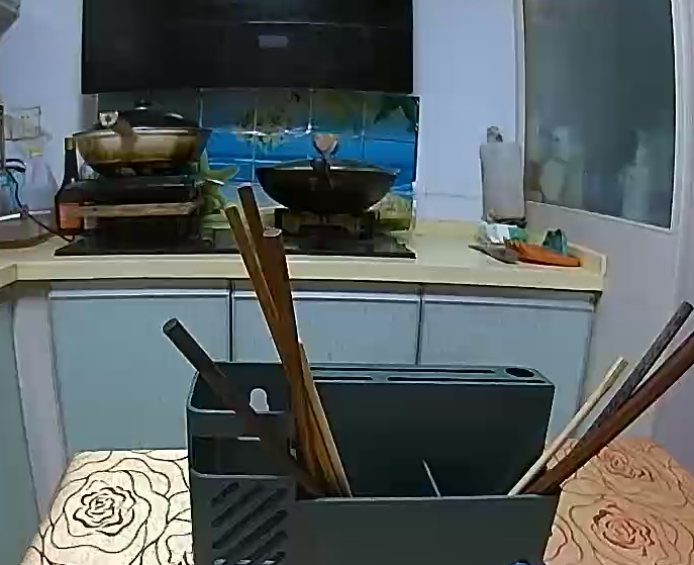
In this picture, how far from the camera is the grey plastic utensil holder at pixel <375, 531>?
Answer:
The camera is 0.314 metres from the grey plastic utensil holder at pixel <375, 531>.
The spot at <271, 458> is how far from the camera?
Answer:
About 0.299 metres.
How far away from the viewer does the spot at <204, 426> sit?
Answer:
0.295 metres or so.
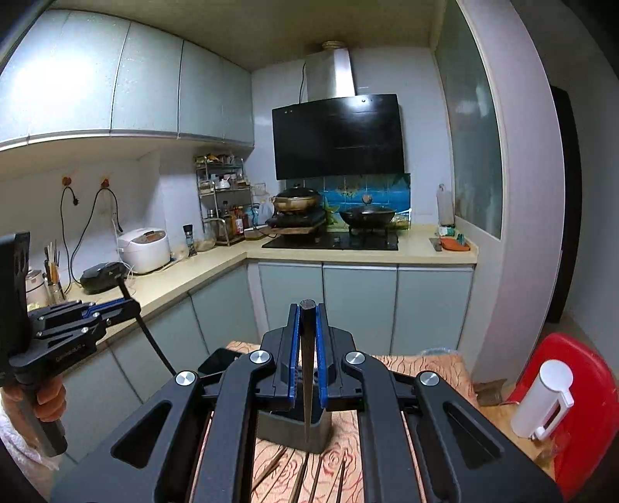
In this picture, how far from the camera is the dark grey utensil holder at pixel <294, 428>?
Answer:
The camera is 0.289 metres from the dark grey utensil holder at pixel <294, 428>.
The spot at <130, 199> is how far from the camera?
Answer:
About 1.150 metres.
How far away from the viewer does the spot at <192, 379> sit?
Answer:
0.060 metres or so.
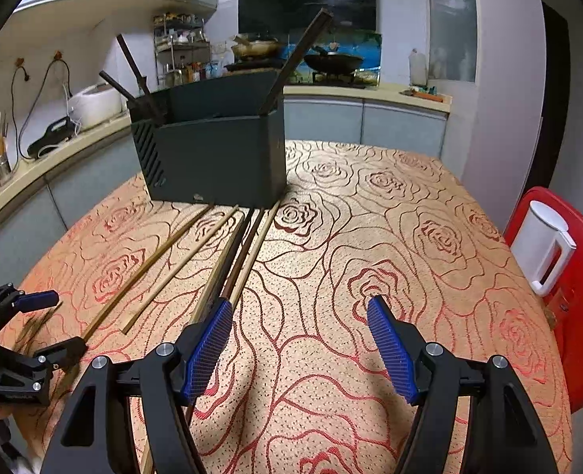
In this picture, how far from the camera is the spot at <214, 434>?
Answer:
The camera is 0.104 metres from the spot at <214, 434>.
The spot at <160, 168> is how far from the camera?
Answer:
About 0.296 metres.
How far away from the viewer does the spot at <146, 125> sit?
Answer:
0.258 metres or so.
